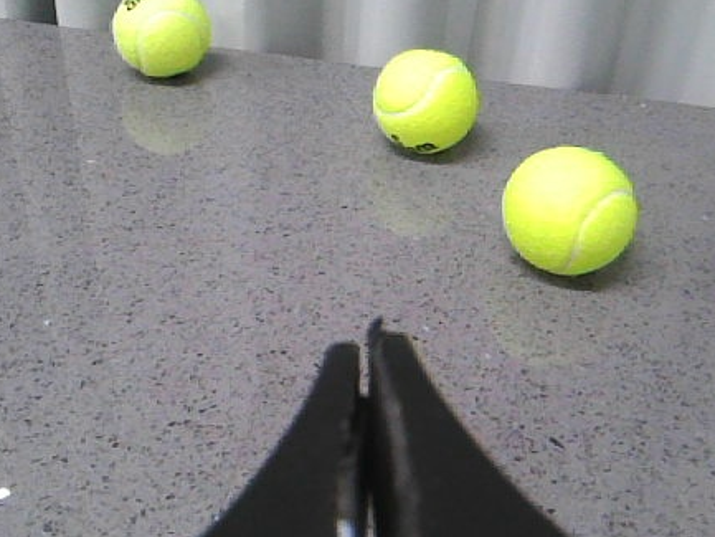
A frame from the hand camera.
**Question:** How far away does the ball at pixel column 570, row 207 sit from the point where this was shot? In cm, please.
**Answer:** 39.5 centimeters from the camera.

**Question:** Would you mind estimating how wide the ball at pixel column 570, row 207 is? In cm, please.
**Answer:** 6.5 centimeters wide.

